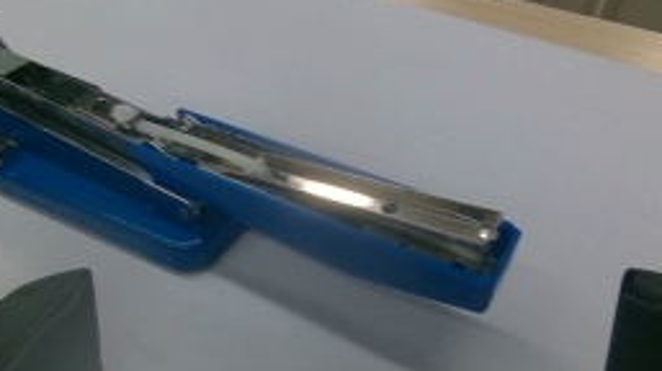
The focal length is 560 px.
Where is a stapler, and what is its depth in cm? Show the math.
Pixel: (230, 191)
Edge pixels: (182, 271), (233, 128)
Size in the image = √((233 − 182)² + (271 − 128)²) = 152 px
Physical size ≈ 4.7 cm
Distance from the camera = focal length × physical size ÷ size in the image = 560 × 4.7 ÷ 152 = 17.3 cm
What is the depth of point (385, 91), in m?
0.255
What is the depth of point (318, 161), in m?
0.162
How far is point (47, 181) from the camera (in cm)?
19.3
